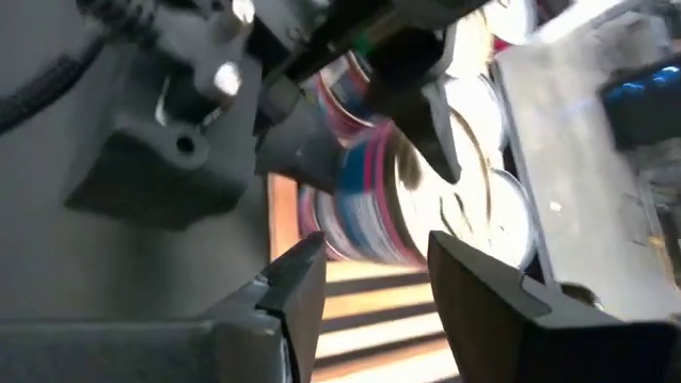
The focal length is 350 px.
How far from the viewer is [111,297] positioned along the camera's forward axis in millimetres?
211

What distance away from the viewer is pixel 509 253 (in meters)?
0.287

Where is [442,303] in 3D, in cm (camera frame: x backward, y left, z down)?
(-9.4, -2.8, 3.0)

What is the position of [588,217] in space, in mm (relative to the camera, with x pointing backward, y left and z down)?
(-2002, -1435, 148)

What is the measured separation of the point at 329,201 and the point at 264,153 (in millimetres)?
63

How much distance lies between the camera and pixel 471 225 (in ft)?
0.616

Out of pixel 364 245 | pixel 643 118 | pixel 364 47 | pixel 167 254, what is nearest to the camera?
pixel 364 47

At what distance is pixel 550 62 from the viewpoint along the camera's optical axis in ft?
7.052

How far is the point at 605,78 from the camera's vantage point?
8.064ft

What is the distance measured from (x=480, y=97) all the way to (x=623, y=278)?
2.392 meters

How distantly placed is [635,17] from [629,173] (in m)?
1.096

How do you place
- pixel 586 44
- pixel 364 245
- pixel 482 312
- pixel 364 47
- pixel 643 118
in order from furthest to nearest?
pixel 586 44 → pixel 643 118 → pixel 364 245 → pixel 364 47 → pixel 482 312

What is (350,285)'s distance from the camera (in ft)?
0.944

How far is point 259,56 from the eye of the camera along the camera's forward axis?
0.346ft

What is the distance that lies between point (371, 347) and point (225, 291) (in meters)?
0.129

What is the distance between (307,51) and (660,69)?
9.320 feet

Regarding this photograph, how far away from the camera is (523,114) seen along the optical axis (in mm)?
1909

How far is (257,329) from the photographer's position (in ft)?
0.175

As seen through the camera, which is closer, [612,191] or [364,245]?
[364,245]

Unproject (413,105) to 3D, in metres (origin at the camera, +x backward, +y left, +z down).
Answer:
(-0.119, -0.025, -0.030)

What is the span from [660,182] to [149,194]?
3233 mm

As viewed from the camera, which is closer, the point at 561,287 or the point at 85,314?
the point at 85,314
